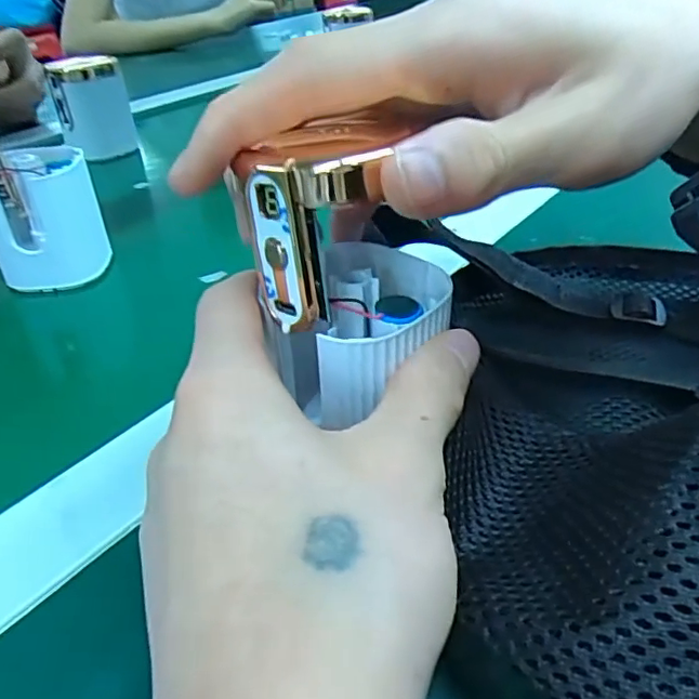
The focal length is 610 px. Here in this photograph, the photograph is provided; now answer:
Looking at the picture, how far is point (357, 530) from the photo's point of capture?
11.6 cm

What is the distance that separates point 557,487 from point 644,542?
0.037 meters

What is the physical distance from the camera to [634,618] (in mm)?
123

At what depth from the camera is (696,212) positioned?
0.213 meters

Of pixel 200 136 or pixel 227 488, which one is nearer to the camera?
pixel 227 488

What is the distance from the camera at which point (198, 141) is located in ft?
0.514

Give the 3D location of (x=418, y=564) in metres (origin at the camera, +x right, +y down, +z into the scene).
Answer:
(0.013, 0.041, 0.117)

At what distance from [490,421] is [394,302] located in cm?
6.2

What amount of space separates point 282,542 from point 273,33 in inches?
40.71

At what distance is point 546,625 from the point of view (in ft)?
0.429

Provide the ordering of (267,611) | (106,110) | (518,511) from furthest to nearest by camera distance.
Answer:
1. (106,110)
2. (518,511)
3. (267,611)

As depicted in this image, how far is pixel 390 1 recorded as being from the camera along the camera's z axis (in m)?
1.340

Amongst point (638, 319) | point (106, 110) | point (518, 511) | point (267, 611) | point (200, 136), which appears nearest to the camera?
point (267, 611)

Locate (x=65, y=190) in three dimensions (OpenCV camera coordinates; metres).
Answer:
(-0.156, -0.087, 0.334)

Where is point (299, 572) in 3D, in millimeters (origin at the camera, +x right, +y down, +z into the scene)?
(-9, 40, 108)

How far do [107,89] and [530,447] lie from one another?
464 millimetres

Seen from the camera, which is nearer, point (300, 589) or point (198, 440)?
point (300, 589)

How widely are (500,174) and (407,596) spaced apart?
0.337ft

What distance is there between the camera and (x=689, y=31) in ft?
0.558

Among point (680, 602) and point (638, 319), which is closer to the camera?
point (680, 602)

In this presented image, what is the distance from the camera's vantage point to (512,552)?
0.533 feet

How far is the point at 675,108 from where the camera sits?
0.168 m
